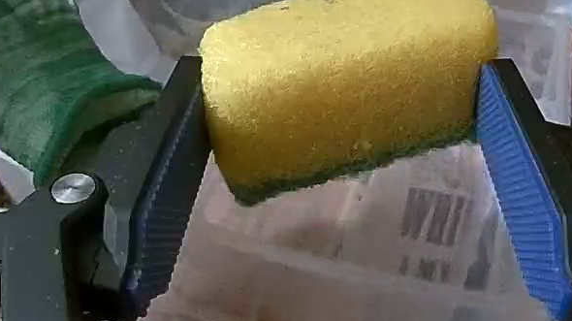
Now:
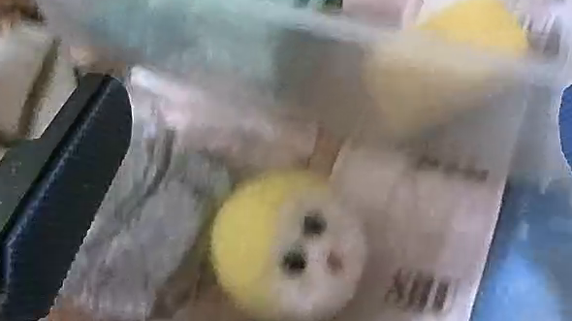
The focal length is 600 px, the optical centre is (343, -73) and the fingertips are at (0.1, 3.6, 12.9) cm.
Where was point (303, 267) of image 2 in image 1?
out of view
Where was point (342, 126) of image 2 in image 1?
[283, 316]
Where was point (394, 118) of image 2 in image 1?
[331, 309]
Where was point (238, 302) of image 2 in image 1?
out of view
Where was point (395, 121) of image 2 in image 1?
[332, 312]
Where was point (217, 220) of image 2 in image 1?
out of view
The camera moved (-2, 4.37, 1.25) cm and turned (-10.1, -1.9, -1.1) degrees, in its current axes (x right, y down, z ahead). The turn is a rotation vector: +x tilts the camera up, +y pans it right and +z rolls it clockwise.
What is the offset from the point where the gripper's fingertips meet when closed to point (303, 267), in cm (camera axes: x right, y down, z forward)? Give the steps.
Same point in image 1: out of view, so can't triangulate
Depth by eye ≈ 14.9 cm
Right of the camera ≈ -1.1 cm
Down from the camera ≈ 9.6 cm
From the fingertips = (right, down, depth) − fingertips = (-1.1, 9.6, 14.9) − (0.1, 3.6, 12.9) = (-1.2, 6.0, 2.0) cm
Would closing now pinch that exact spot? no
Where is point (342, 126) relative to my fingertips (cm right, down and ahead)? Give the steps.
Same point in image 1: (283, 316)
Lens distortion: too large to triangulate
Depth by eye ≈ 22.0 cm
Right of the camera ≈ 0.0 cm
Down from the camera ≈ 7.6 cm
From the fingertips = (right, down, depth) − fingertips = (0.0, 7.6, 22.0) − (0.1, 3.6, 12.9) = (-0.1, 4.0, 9.1) cm
Would closing now pinch that exact spot? no
